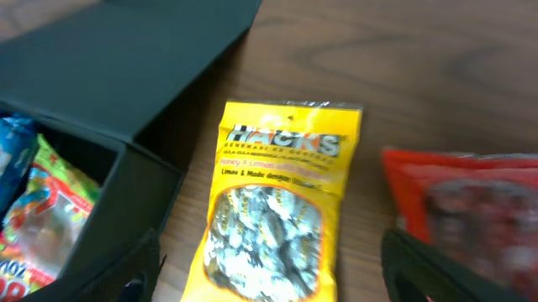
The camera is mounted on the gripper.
What lateral offset separates the red snack packet located at (466, 194) from the gripper's fingertips? A rough figure will do.
Right 126 mm.
How far forward along the approach axis does the crinkly yellow packet located at (266, 255) sit relative to the gripper's fingertips? A rough figure will do.
About 67 mm.
Moving forward 40 mm along where it's aimed, does the hand stay short of the red snack packet located at (466, 194)? Yes or no?
Yes.
